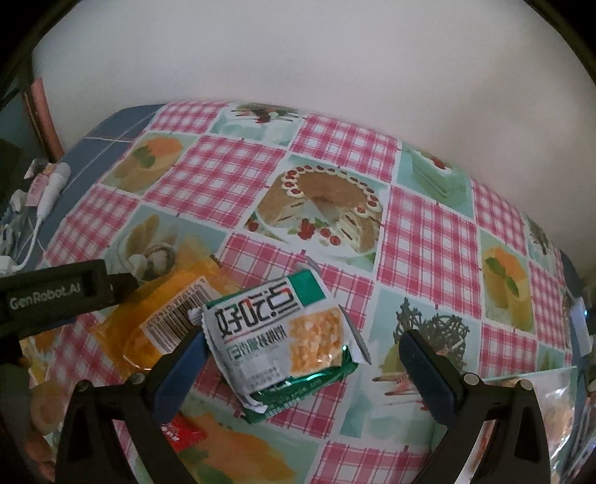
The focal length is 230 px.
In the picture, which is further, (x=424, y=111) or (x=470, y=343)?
(x=424, y=111)

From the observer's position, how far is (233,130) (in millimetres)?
252

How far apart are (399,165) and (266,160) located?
15.8 centimetres

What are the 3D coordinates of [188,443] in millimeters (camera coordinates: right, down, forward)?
(-75, 120, 102)

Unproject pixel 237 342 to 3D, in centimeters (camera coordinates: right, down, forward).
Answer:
(-2.9, 3.7, 9.8)

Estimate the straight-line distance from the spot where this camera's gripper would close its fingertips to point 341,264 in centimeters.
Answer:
6.9

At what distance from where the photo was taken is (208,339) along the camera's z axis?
100mm

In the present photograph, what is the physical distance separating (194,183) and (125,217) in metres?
0.085

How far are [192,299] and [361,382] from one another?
0.397ft

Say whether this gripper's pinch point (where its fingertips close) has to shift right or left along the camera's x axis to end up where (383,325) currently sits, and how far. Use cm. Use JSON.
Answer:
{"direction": "right", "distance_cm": 6.1}

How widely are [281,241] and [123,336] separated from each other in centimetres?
13.8

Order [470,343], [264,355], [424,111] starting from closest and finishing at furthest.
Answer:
1. [264,355]
2. [470,343]
3. [424,111]

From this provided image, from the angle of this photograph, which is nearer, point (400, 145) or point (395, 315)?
point (395, 315)

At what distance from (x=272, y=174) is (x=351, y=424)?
234 millimetres

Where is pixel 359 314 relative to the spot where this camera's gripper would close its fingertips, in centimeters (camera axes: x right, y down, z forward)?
(4.2, 0.2, 3.4)

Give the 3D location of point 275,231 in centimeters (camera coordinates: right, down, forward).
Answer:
(-2.2, -2.6, 19.1)

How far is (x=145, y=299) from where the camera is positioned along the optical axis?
11.1cm

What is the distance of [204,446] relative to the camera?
104 mm

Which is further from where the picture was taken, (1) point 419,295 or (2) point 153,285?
(1) point 419,295

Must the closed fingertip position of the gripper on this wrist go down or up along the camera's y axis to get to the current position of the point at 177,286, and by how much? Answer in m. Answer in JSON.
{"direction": "up", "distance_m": 0.022}

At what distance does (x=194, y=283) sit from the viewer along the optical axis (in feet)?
0.402

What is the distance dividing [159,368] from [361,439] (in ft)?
0.435

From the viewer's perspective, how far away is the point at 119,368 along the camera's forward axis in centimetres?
9.5

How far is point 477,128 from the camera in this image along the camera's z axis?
0.215 meters

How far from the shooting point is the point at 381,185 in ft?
0.755

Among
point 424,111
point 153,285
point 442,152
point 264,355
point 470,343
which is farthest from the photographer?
point 442,152

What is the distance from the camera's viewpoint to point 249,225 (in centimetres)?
19.2
